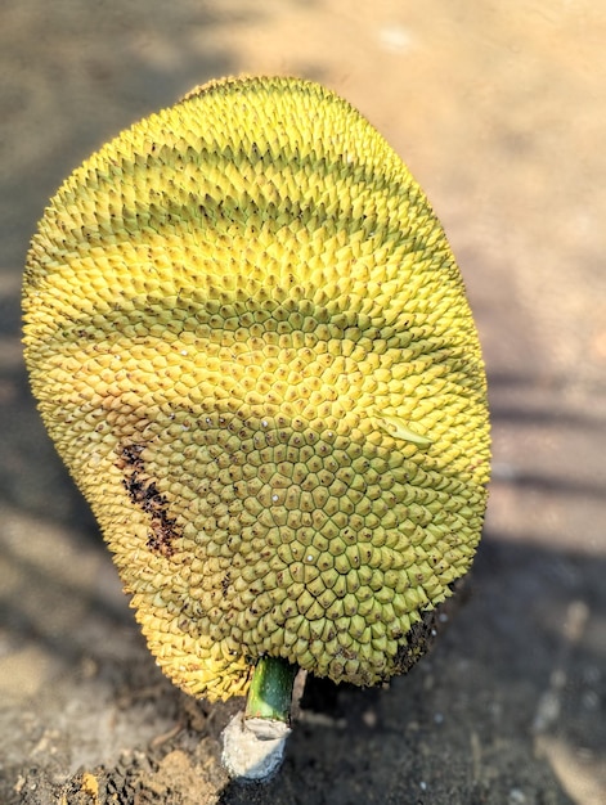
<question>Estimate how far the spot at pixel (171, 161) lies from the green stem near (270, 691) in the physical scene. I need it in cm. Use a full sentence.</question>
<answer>The green stem near (270, 691) and the spot at pixel (171, 161) sit about 34.3 cm from each other.</answer>
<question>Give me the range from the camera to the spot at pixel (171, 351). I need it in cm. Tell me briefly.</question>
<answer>The depth of the spot at pixel (171, 351) is 50.8 cm.</answer>
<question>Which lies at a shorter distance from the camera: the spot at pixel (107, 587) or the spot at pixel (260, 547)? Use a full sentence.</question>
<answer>In the depth comparison of the spot at pixel (107, 587) and the spot at pixel (260, 547), the closer one is the spot at pixel (260, 547).</answer>
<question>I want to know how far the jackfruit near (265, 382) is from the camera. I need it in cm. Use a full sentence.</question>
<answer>Relative to the camera, the jackfruit near (265, 382) sits at a depth of 48.8 cm.</answer>
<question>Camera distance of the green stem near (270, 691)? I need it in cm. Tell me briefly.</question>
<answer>The depth of the green stem near (270, 691) is 49.4 cm.</answer>
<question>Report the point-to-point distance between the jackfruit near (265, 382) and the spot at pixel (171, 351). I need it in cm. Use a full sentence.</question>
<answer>Measured in 3D, the distance from the jackfruit near (265, 382) to the spot at pixel (171, 351) is 6.5 cm.</answer>
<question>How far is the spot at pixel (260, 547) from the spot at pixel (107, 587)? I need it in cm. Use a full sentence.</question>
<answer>A string stretched from the spot at pixel (260, 547) to the spot at pixel (107, 587) would measure 23.3 cm.</answer>
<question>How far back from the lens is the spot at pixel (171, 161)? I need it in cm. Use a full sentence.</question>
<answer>From where the picture was taken, the spot at pixel (171, 161) is about 54.7 cm away.</answer>
